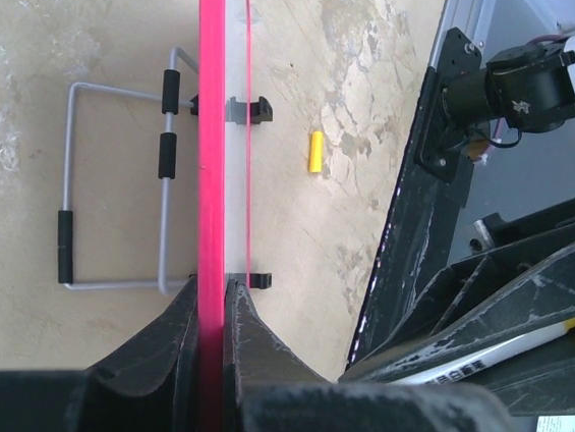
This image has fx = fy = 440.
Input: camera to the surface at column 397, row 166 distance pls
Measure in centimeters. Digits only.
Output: 53.4
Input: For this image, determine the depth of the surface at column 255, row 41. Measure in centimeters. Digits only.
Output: 41.4
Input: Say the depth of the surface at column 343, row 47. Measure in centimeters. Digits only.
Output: 48.5
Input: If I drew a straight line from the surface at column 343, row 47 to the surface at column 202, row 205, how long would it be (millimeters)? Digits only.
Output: 431
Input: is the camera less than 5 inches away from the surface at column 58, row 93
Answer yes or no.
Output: No
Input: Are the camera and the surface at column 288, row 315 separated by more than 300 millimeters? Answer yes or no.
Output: Yes
